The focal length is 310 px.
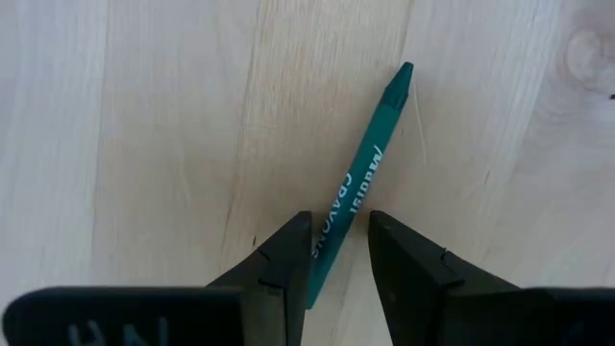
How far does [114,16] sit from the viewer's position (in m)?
0.10

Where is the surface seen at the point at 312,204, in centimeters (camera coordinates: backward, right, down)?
(-10.9, 0.1, 1.0)

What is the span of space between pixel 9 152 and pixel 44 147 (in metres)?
0.01

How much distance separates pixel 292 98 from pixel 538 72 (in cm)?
8.1

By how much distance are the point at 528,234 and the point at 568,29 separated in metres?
0.07

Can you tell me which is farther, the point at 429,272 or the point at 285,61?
the point at 285,61

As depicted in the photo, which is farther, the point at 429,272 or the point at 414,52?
the point at 414,52

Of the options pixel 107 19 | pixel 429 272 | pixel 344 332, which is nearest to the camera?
pixel 429 272

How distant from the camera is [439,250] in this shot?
0.250ft

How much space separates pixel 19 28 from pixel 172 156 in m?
0.06

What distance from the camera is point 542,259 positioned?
11.4 centimetres

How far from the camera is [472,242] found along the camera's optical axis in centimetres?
11.2

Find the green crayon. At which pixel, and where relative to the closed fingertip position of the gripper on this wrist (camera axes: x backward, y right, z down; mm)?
(357, 178), offset (7, 5, -18)

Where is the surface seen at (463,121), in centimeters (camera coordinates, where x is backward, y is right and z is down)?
(-10.4, 5.1, -1.8)

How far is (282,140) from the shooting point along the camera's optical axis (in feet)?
0.34

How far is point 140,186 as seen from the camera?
0.11 meters

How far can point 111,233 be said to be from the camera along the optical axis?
110mm

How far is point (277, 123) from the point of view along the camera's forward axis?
0.10 meters
